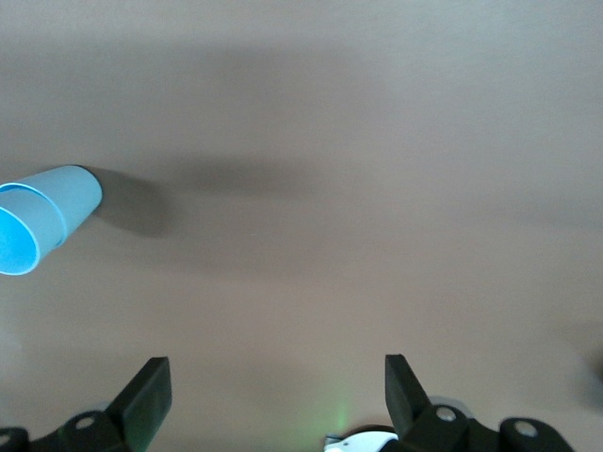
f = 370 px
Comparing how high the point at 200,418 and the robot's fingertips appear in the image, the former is lower.
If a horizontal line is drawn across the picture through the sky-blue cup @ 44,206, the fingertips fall below it.
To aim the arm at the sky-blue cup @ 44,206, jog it 0.236 m left and 0.058 m up.
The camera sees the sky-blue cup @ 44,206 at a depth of 0.346 m.
